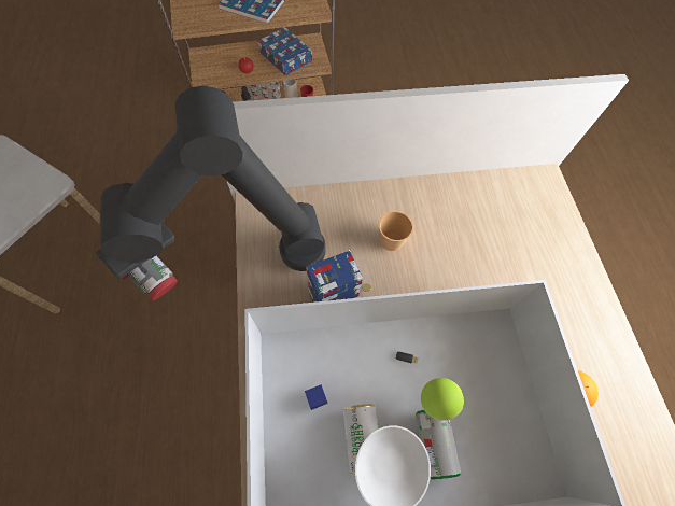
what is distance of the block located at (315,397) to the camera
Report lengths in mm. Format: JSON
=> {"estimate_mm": 834}
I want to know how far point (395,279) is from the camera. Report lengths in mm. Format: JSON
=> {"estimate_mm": 996}
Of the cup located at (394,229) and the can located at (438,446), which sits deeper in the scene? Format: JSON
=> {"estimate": "cup"}
